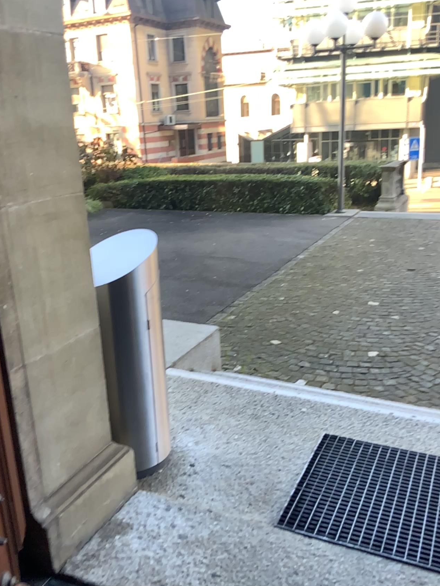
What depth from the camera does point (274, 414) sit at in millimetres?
2981

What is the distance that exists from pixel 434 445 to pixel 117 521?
4.86 feet

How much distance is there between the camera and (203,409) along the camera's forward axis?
3053mm

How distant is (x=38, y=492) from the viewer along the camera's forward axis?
1918 mm

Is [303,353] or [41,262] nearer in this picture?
[41,262]

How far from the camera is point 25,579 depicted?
1912 mm

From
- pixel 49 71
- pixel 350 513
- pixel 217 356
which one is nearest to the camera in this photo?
pixel 49 71

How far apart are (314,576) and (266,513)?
37 cm

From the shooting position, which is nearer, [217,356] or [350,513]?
[350,513]

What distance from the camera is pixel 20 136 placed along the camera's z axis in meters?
1.70

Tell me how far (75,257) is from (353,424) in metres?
1.67

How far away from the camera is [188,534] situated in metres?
2.12

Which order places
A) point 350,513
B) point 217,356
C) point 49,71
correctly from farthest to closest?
point 217,356, point 350,513, point 49,71

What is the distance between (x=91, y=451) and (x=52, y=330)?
1.93ft

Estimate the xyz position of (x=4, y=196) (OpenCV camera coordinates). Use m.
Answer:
(-0.64, -0.29, 1.67)

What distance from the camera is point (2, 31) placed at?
1599 millimetres

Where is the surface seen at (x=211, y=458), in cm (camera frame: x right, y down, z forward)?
(-4, 77, 262)

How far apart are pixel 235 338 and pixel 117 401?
2.71m

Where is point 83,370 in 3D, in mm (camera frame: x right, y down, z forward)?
(-521, 293, 2137)

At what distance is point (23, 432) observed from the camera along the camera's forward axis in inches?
72.5

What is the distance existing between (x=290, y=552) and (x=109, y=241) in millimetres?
1487

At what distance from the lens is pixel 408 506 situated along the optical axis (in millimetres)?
2200

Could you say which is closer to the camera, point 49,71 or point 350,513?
point 49,71
